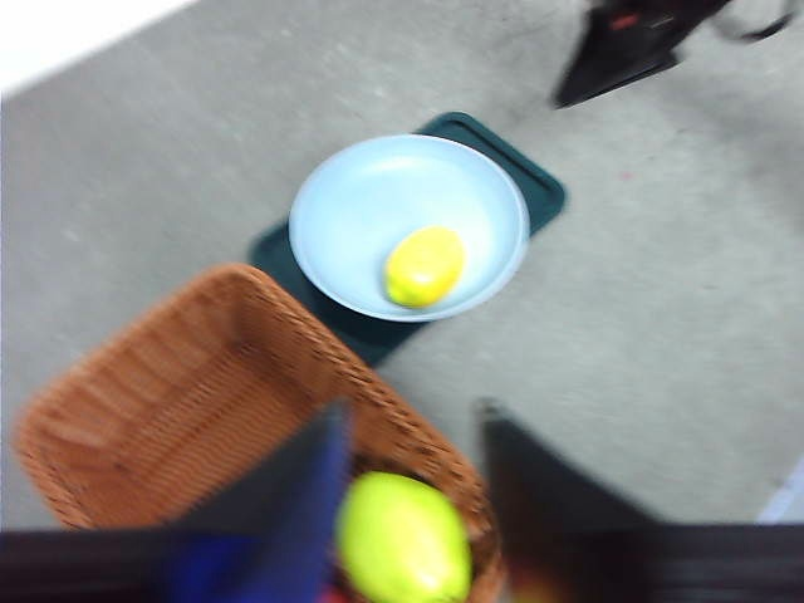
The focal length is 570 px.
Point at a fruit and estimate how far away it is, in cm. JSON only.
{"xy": [403, 545], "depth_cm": 31.0}
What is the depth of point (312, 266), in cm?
47.9
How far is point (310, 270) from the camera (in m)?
0.47
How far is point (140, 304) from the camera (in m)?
0.49
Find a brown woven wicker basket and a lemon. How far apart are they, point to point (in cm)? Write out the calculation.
Brown woven wicker basket: pixel (166, 415), depth ≈ 42.8 cm
Lemon: pixel (425, 264), depth ≈ 44.2 cm
Offset in the image plane ≈ 22.5 cm
Depth offset = 44.2 - 42.8 = 1.4 cm
Straight-line distance = √(offset in the image plane² + depth offset²) = √(22.5² + 1.4²) = 22.5 cm
